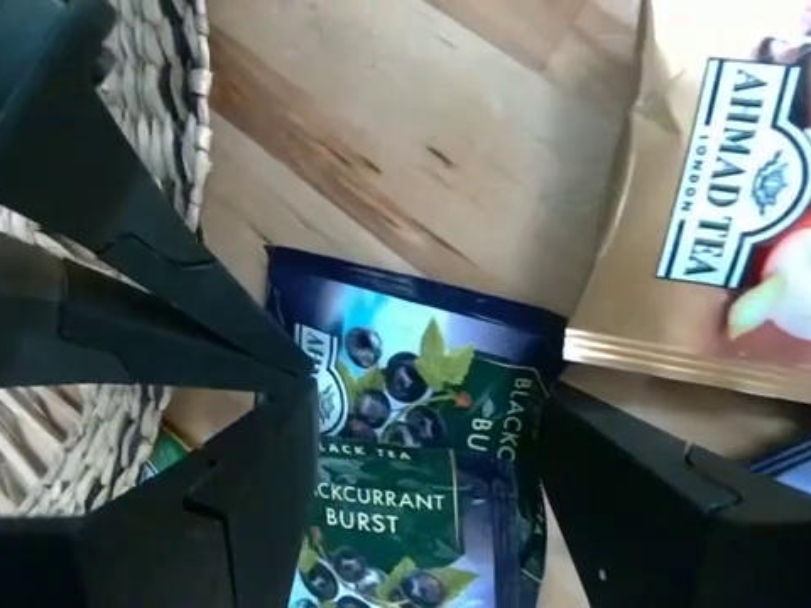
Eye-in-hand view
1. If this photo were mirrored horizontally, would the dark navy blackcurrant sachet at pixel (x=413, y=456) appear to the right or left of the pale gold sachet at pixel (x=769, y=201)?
right
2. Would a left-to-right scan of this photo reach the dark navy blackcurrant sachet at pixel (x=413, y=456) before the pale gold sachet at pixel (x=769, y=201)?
yes
